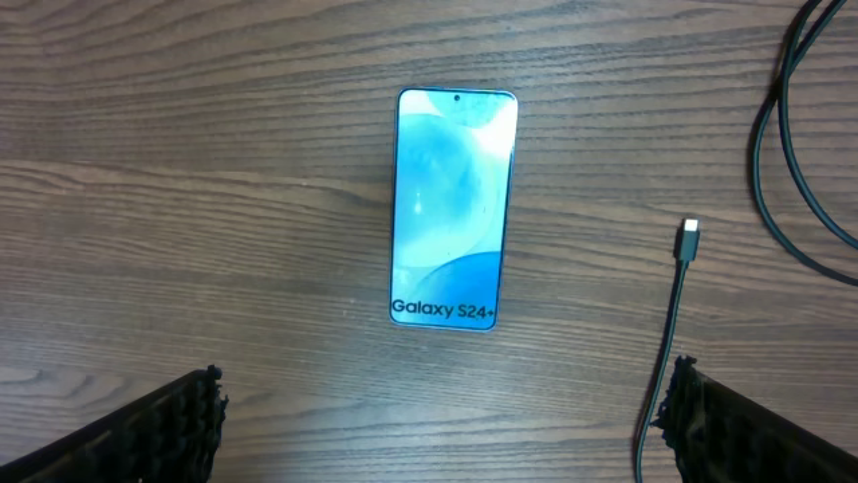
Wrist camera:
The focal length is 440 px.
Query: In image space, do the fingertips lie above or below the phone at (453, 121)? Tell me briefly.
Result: The fingertips appear below the phone at (453, 121) in the image.
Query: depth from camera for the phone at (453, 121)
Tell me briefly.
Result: Maybe 27.1 centimetres.
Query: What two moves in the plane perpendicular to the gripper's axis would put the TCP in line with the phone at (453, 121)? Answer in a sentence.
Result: It's 1.5 centimetres right and 2.0 centimetres up in the gripper's frame.
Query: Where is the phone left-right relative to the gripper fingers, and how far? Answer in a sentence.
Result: I'd say 1.5 centimetres right.
